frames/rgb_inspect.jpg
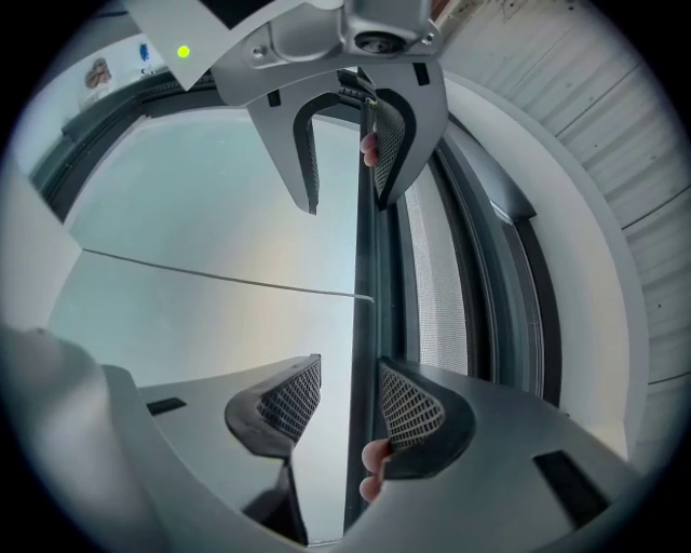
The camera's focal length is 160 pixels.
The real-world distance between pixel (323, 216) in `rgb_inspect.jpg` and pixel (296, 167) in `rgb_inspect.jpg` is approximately ten centimetres.
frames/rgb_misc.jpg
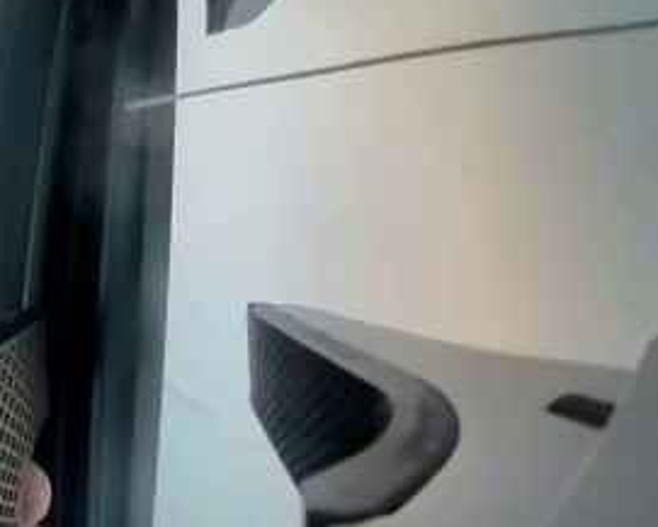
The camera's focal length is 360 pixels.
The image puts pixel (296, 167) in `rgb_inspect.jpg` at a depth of ten centimetres.
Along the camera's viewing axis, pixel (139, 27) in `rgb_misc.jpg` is nine centimetres out.
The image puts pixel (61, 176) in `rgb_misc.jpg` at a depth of nine centimetres.
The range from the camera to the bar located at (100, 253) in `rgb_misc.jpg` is ten centimetres.
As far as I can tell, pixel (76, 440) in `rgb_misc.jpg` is ten centimetres from the camera.
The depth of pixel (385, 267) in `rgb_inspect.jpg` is twelve centimetres.
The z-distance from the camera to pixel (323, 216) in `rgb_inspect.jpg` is twenty centimetres.
